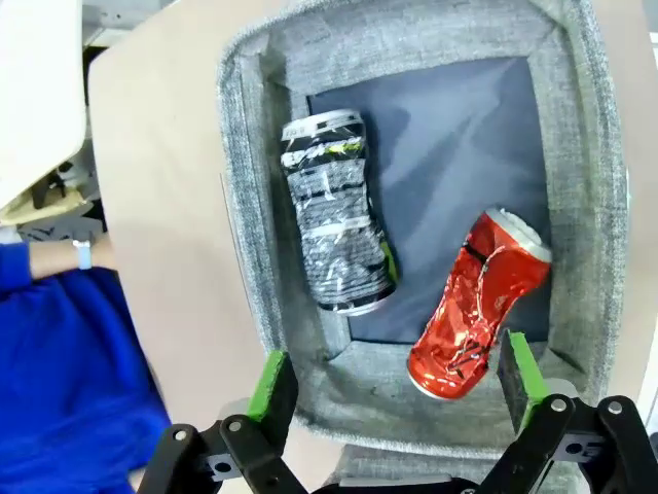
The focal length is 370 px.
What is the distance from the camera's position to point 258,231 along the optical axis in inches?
9.68

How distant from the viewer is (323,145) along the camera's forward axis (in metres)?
0.226

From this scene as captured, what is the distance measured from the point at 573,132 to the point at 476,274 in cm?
11.2

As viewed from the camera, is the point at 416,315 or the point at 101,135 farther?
the point at 101,135

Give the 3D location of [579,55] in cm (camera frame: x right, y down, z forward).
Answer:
(12.6, -9.9, 13.9)

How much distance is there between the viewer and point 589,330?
192 millimetres

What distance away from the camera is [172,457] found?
3.18 inches

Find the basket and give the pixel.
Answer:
[596,206]

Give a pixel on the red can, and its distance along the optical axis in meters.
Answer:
(475, 305), 0.216 meters

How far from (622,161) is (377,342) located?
0.223 metres

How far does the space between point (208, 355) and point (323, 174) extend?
0.916 feet

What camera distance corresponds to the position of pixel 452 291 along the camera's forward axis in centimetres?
22.9

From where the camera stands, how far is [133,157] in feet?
1.255

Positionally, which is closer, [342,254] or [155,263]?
[342,254]

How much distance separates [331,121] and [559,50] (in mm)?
154

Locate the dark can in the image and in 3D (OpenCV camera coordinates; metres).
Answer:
[336,212], at (0.005, -0.026, 0.241)

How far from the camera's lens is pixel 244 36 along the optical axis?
0.664 feet

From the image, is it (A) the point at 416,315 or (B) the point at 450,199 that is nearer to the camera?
(B) the point at 450,199

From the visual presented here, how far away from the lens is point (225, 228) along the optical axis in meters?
0.345

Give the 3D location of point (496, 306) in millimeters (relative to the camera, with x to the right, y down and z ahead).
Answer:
(101, 32, 210)
